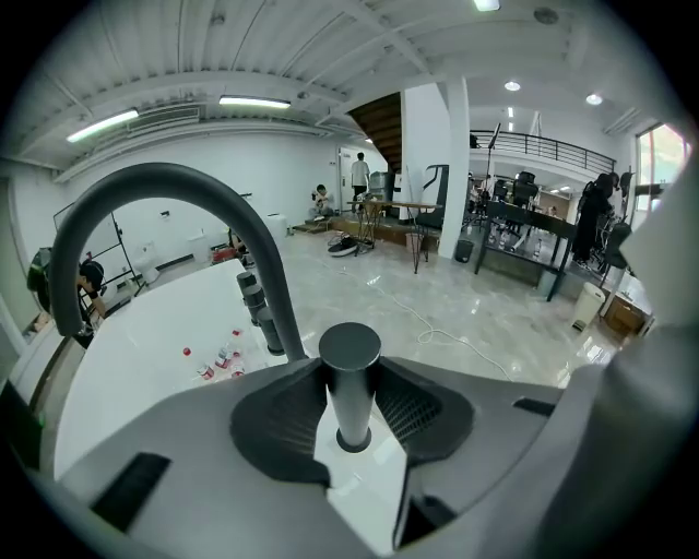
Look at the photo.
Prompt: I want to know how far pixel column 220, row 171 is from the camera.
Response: ~2.652 m.

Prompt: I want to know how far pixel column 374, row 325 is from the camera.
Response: ~1.150 m.

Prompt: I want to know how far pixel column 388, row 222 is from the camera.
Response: ~3.087 m.

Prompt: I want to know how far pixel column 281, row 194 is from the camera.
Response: ~3.791 m.

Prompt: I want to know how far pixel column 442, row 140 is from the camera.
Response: ~2.246 m.

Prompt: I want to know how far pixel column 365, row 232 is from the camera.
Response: ~3.261 m.

